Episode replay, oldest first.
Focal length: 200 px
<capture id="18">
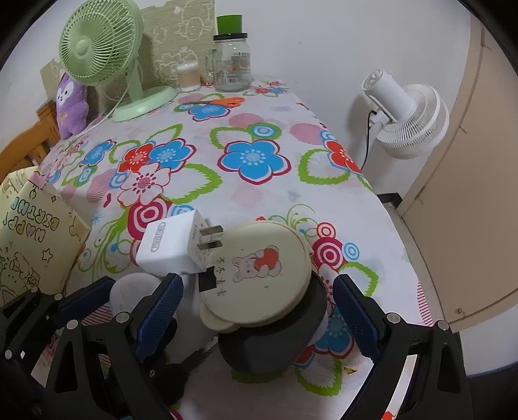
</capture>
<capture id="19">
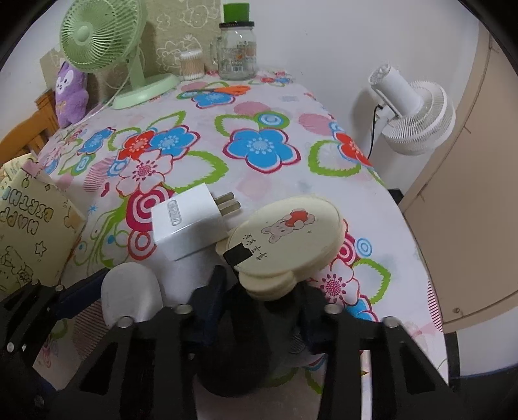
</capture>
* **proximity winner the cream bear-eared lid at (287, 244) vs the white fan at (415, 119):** the cream bear-eared lid
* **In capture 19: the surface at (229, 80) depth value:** 13.5 inches
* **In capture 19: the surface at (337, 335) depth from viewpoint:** 2.4 inches
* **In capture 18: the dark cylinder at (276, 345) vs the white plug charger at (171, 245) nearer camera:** the dark cylinder
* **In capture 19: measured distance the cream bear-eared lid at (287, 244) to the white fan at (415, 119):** 22.2 inches
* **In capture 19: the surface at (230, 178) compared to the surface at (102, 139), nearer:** the surface at (230, 178)
